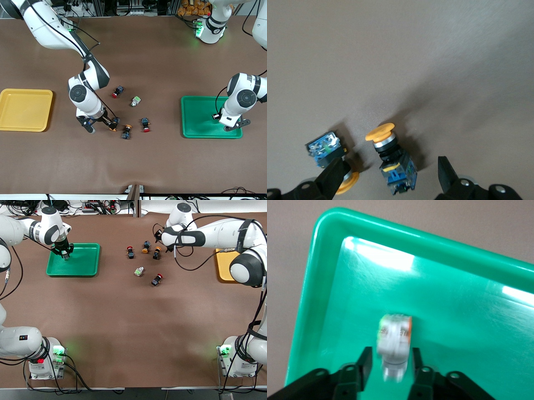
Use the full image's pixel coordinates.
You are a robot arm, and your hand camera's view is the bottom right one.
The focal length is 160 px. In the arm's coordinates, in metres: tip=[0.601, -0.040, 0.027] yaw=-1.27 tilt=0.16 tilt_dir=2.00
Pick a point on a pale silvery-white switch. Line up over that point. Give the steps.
Pale silvery-white switch: at (394, 346)
Spot straight below the gripper: (391, 362)
Offset right in the picture ~ 0.004 m
Offset up in the picture ~ 0.021 m
Picture right, in the arm's axes = (cos(yaw), sin(yaw)) = (cos(-1.27), sin(-1.27)) = (0.296, -0.955)
Picture up, in the arm's axes = (-sin(yaw), cos(yaw)) = (0.955, 0.296)
Move = offset right * picture right + offset up * picture up = 0.004 * (0.296, -0.955) + 0.021 * (0.955, 0.296) = (0.021, 0.002) m
New position = tip + move = (0.601, -0.040) + (0.021, 0.002) = (0.622, -0.038) m
Length of the move = sqrt(0.021**2 + 0.002**2) = 0.021 m
Lined up already (within 0.02 m)? 0.021 >= 0.02, so no
